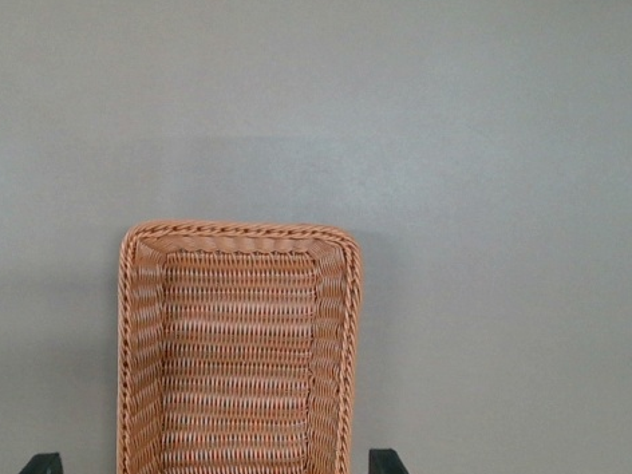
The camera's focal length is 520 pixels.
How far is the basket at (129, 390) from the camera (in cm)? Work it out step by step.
True span ≈ 24.2 cm
Opposite edges: (120, 378), (352, 385)
Span in the image = √((352 - 120)² + (385 - 378)²) = 232 px
Distance = focal length × true span / span in the image = 520 × 24.2 / 232 = 54.2 cm
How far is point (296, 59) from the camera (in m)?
0.56
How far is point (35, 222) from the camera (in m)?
0.58
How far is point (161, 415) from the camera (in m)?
0.60
